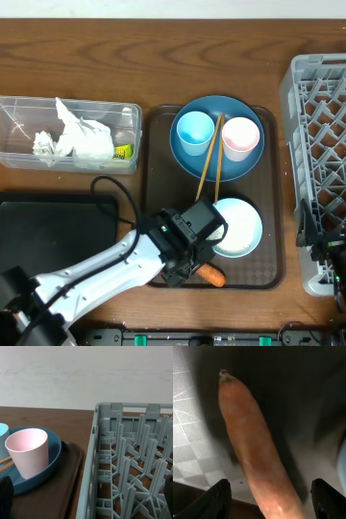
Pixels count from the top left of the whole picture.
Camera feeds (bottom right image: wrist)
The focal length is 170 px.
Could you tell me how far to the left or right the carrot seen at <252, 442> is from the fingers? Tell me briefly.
Best guess: 0.007 m to the left.
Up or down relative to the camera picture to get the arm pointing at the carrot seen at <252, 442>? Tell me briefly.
Head up to aim at the carrot seen at <252, 442>.
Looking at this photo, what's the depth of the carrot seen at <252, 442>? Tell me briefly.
About 0.081 m.
